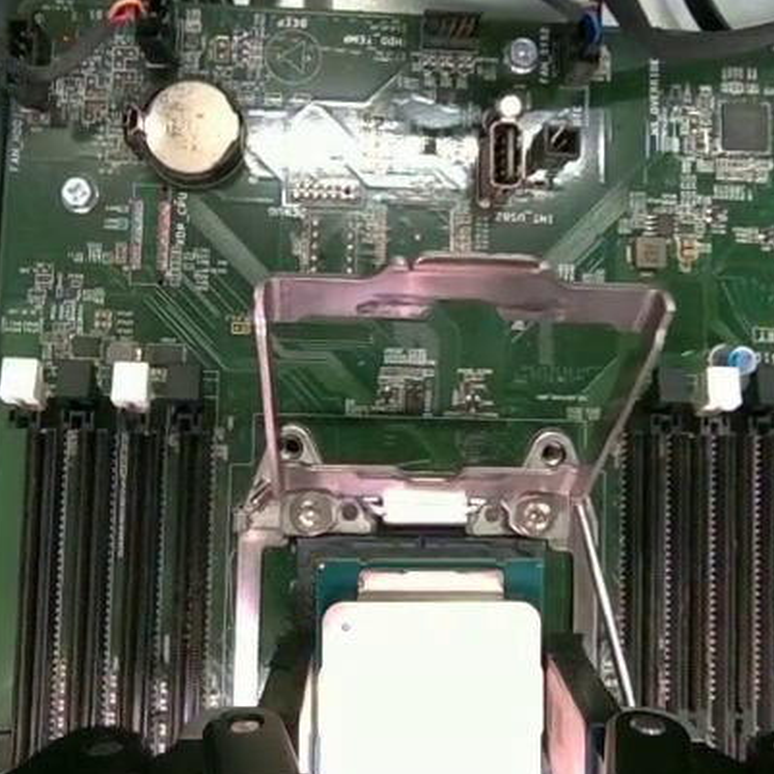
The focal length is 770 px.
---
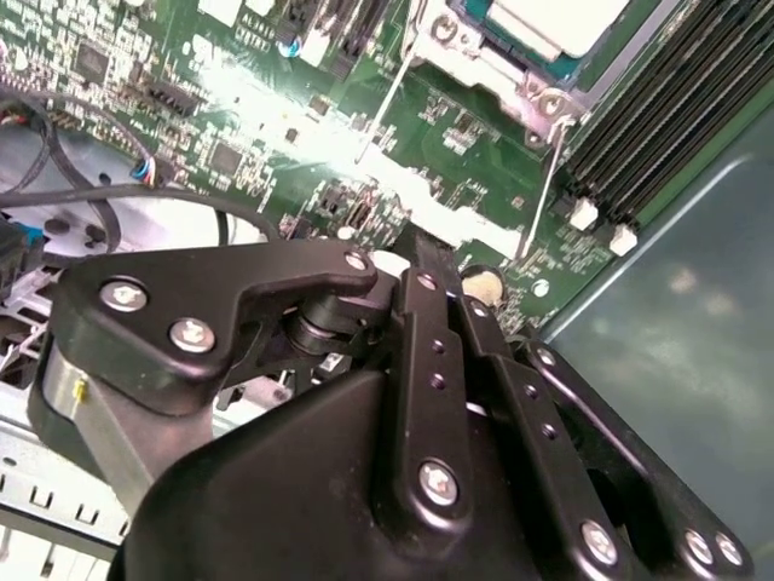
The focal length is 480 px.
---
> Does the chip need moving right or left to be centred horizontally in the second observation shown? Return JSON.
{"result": "right"}
